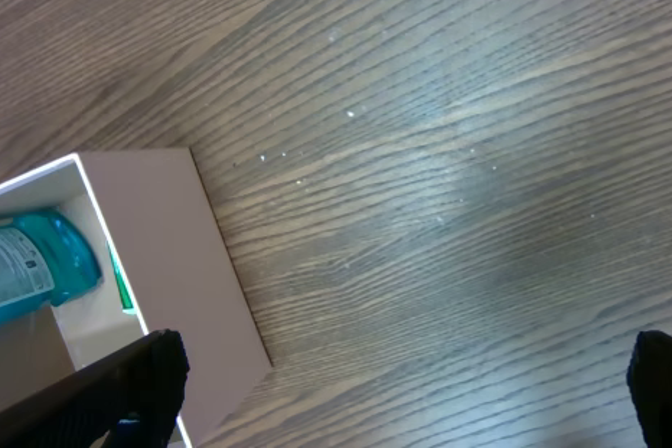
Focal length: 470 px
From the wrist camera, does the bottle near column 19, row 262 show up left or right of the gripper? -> left
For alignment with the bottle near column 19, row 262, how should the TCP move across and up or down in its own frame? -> 27.7 centimetres to the left / 11.7 centimetres down
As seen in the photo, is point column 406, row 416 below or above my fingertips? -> below
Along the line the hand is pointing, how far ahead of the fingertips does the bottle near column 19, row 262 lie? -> approx. 20.7 centimetres
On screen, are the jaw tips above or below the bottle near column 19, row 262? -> below
